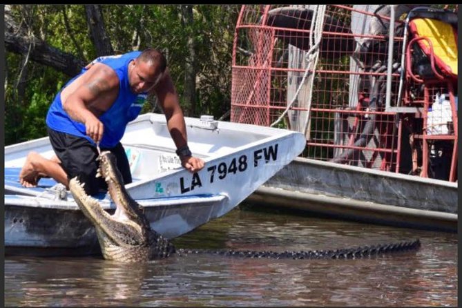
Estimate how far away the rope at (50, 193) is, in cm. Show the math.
Opposite edges: (36, 187), (67, 192)
True span ≈ 25.0 cm
Apparent span = sqrt((67 - 36)^2 + (192 - 187)^2) = 31 px
Focal length ≈ 1820 px
Depth = focal length * true span / apparent span = 1820 * 25.0 / 31 = 1467.7 cm
